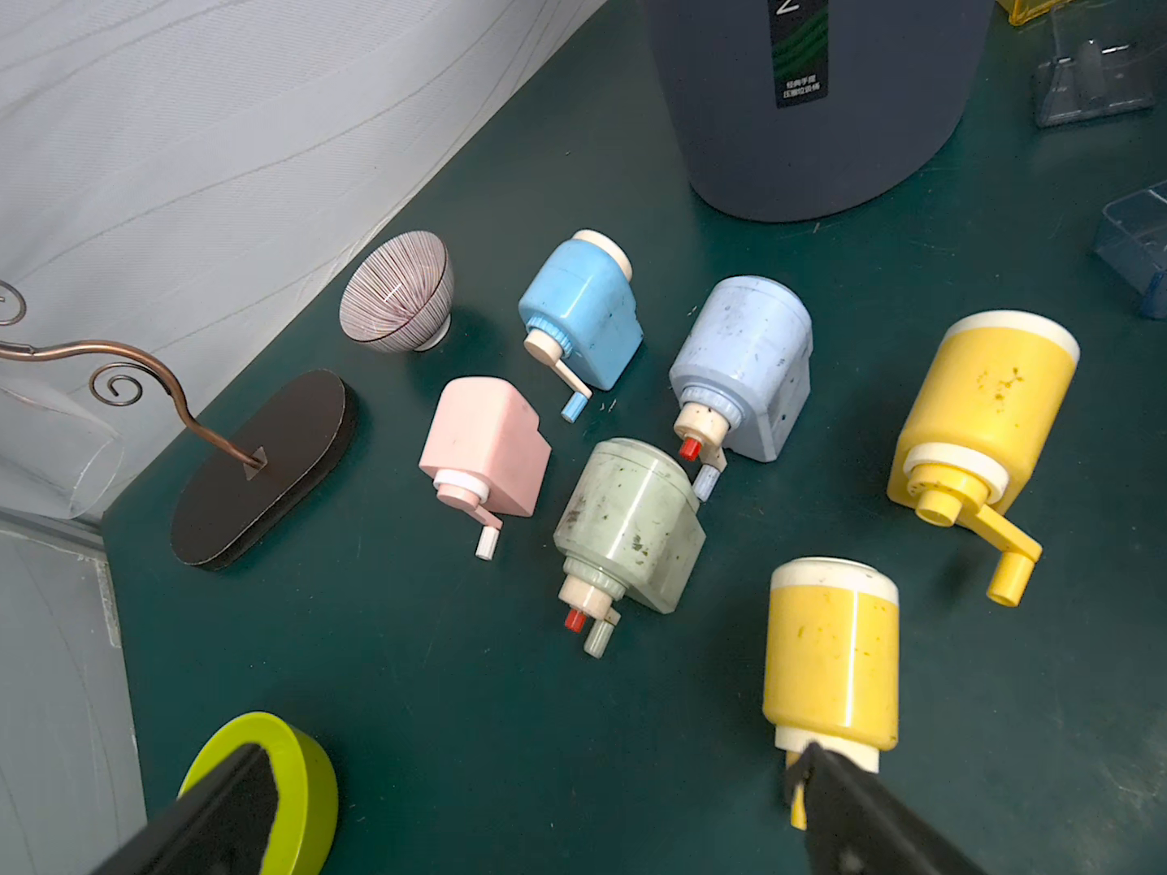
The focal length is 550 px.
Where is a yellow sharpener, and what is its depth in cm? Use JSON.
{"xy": [991, 397], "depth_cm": 21.3}
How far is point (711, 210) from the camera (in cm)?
42.6
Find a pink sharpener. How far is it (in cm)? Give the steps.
Pixel: (487, 448)
Opposite edges: (443, 391), (528, 516)
Size in the image = sqrt((528 - 443)^2 + (516 - 391)^2) = 151 px
True size: about 9.5 cm
Distance from the camera = focal length * true size / size in the image = 550 * 9.5 / 151 = 34.6 cm
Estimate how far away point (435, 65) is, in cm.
57.5
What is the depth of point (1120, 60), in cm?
32.8
